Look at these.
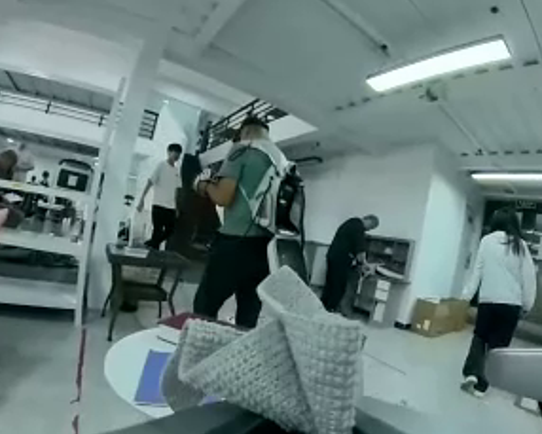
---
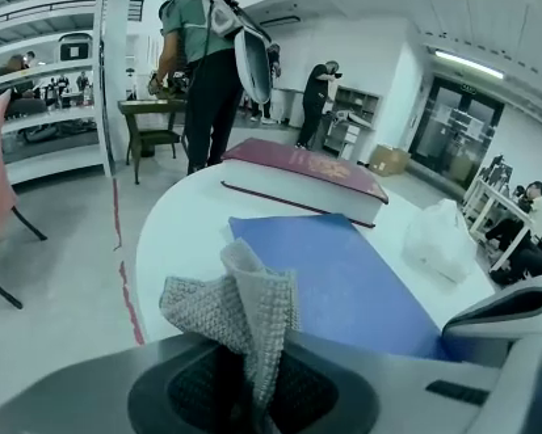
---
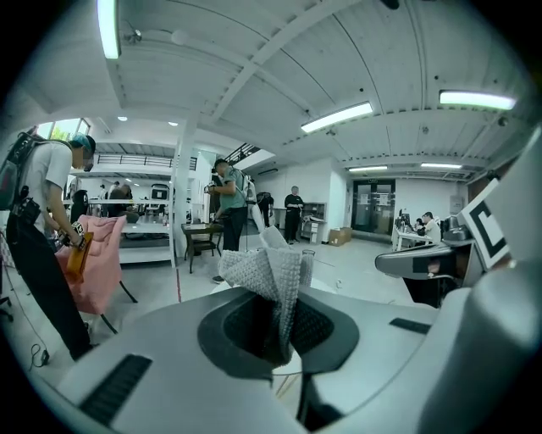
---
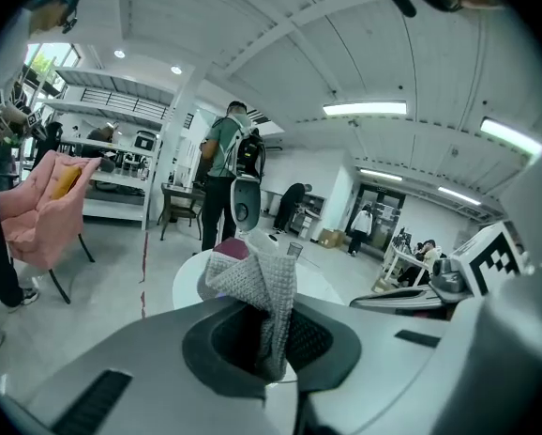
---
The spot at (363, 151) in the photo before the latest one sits 9.6 feet from the camera.
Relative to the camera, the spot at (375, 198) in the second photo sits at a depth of 0.8 feet.
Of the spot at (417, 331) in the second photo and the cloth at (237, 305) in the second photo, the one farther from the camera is the spot at (417, 331) in the second photo.
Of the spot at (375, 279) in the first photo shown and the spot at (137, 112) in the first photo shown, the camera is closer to the spot at (137, 112) in the first photo shown.
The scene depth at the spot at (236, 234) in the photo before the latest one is 4.9 feet.
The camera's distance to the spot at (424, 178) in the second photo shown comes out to 13.4 feet.
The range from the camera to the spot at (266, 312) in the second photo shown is 0.2 feet.
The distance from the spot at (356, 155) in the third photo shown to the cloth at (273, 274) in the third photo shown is 14.7 feet.
